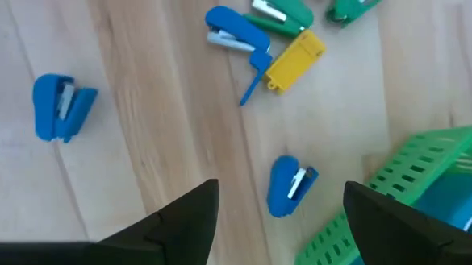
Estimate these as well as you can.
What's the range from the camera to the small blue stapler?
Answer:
~16.6 cm
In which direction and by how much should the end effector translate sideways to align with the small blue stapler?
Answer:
right: 0.8 cm
